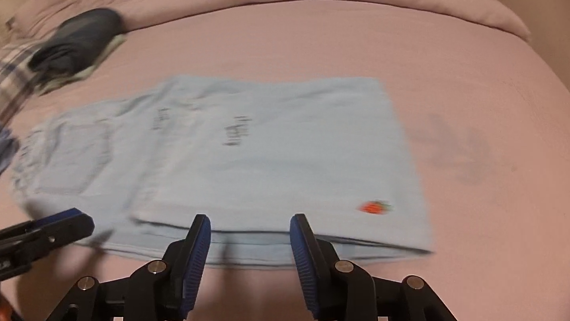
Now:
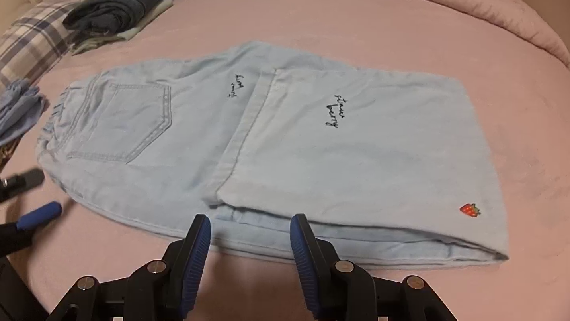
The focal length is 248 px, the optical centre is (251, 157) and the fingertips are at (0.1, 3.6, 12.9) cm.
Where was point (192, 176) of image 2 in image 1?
[124, 200]
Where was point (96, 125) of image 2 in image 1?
[55, 162]
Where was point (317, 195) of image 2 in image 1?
[218, 207]
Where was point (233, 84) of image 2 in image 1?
[155, 118]
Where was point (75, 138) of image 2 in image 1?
[40, 175]
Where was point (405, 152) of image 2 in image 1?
[302, 159]
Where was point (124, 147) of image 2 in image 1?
[76, 181]
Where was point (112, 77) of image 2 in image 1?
[68, 119]
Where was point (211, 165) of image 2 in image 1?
[138, 190]
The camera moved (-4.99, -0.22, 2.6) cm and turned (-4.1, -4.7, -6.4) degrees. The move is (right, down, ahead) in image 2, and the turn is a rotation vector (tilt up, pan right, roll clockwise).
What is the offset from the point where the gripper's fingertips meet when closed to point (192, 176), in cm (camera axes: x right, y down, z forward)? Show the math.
Same point in image 1: (124, 200)
Lens distortion: too large to triangulate
Depth ≈ 16.0 cm
Right of the camera = (x - centre x) · depth / focal length = (192 - 251) · 16.0 / 248 = -3.8 cm
Down from the camera = (y - centre y) · depth / focal length = (176 - 157) · 16.0 / 248 = 1.2 cm
Offset = (right, down, depth) - fingertips = (-3.8, 1.2, 16.0) - (0.1, 3.6, 12.9) = (-3.9, -2.4, 3.1) cm
Between the fingers? no
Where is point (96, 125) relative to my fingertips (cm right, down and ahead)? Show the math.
Same point in image 1: (55, 162)
Lens distortion: too large to triangulate
Depth ≈ 21.4 cm
Right of the camera ≈ -15.8 cm
Down from the camera ≈ -3.3 cm
Offset = (right, down, depth) - fingertips = (-15.8, -3.3, 21.4) - (0.1, 3.6, 12.9) = (-15.9, -6.9, 8.5) cm
Between the fingers? no
